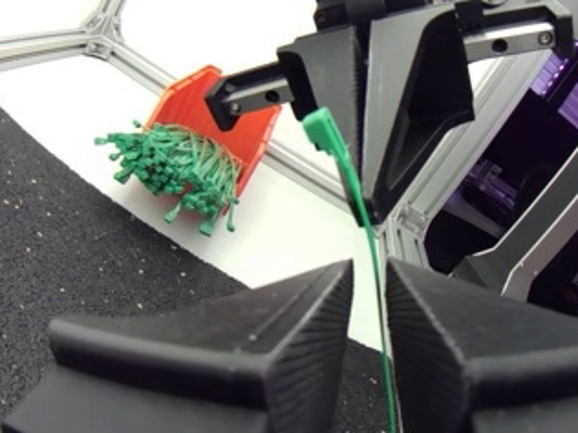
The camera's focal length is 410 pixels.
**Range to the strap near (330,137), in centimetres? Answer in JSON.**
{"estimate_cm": 9.4}

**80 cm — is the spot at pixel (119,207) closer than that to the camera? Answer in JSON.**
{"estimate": true}

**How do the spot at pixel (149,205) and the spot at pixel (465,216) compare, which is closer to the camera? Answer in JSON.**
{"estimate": "spot at pixel (149,205)"}

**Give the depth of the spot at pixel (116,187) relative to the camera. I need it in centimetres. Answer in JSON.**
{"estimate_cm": 47.0}

